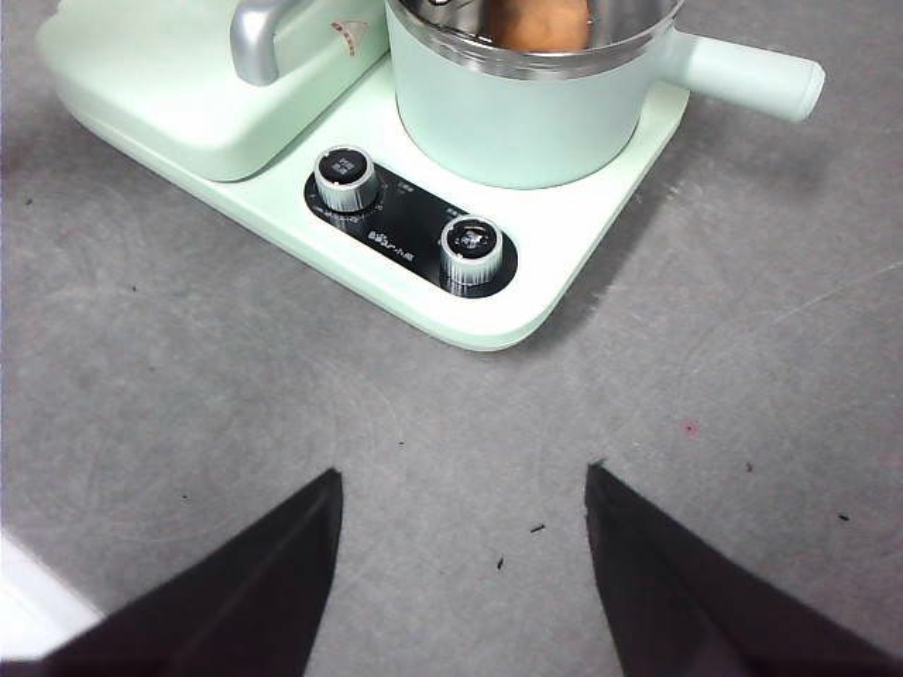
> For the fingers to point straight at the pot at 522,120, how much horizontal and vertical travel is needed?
That's 30 millimeters to the right and 57 millimeters up.
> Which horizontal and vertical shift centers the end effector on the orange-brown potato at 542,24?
About 41 millimeters to the right and 103 millimeters up.
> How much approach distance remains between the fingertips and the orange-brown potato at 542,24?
It's 260 millimeters.
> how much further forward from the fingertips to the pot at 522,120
Roughly 240 millimeters ahead of the tips.
